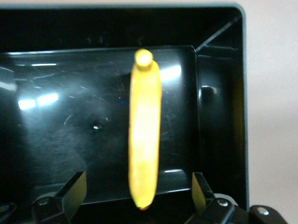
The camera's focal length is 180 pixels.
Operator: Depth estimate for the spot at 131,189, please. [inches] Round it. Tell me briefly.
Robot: 9 in.
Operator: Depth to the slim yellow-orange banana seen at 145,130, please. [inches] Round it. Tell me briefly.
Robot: Estimated at 9 in.
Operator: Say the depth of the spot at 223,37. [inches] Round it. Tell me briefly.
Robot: It's roughly 8 in from the lens.
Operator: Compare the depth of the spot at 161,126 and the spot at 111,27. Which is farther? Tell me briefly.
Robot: Looks like the spot at 161,126.
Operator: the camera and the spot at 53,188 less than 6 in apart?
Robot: no
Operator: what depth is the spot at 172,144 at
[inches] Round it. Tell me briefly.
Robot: It's 11 in away.
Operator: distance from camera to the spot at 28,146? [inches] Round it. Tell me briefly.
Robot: The spot at 28,146 sits about 10 in away.
